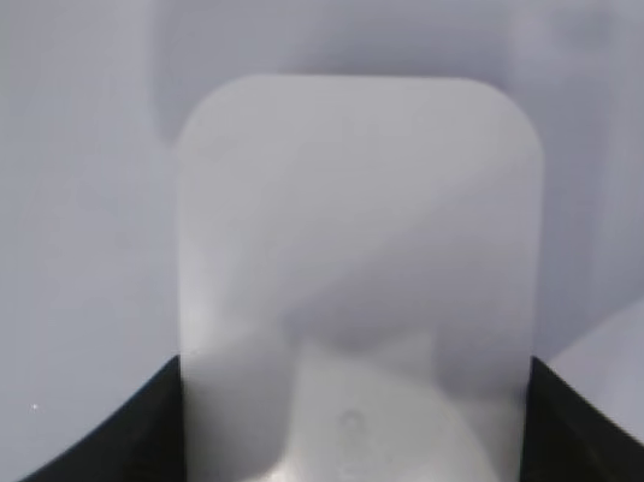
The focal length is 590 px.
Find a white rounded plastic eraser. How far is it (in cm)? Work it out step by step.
Location: (360, 213)
Opposite edges: (181, 326), (532, 326)
Apparent size = 532 - 181 = 351 px
Real size ≈ 6.1 cm
Depth = focal length · real size / apparent size = 590 · 6.1 / 351 = 10.3 cm
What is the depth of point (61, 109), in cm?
12.4
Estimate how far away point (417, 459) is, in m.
0.107
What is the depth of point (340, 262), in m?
0.101
